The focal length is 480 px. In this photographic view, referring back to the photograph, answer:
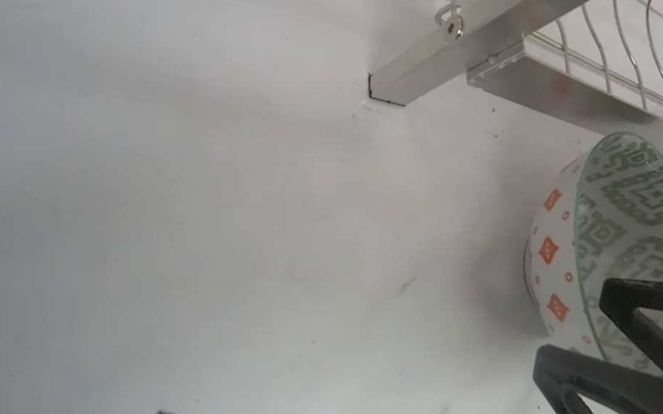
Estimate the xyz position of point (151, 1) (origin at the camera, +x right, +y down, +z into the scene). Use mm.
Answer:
(-59, -67, 176)

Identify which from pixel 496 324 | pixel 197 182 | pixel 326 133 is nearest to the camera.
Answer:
pixel 197 182

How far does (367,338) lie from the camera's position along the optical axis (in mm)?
196

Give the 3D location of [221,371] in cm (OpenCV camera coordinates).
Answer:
(-3.3, 4.9, 17.0)

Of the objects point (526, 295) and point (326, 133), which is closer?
point (326, 133)

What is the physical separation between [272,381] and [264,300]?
25 millimetres

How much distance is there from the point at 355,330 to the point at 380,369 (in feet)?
0.061

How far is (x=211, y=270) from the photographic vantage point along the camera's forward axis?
0.173m

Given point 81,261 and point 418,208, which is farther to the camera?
point 418,208

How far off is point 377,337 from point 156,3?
0.140 metres

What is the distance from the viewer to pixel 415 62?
181mm

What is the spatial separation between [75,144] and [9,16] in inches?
1.51

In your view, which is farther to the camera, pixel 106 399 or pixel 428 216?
pixel 428 216

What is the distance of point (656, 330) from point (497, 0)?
5.62 inches

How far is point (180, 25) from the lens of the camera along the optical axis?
0.179 metres

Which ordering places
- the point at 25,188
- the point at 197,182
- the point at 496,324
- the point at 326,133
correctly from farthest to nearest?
1. the point at 496,324
2. the point at 326,133
3. the point at 197,182
4. the point at 25,188

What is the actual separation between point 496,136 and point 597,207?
7.1 cm

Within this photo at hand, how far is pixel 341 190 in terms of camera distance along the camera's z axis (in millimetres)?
199

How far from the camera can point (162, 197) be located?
6.65 inches

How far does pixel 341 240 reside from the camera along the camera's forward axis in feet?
0.645

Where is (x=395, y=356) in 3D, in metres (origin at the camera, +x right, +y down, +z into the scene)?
(0.028, 0.056, 0.200)

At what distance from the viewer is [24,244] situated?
152 millimetres

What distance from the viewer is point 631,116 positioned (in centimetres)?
20.3
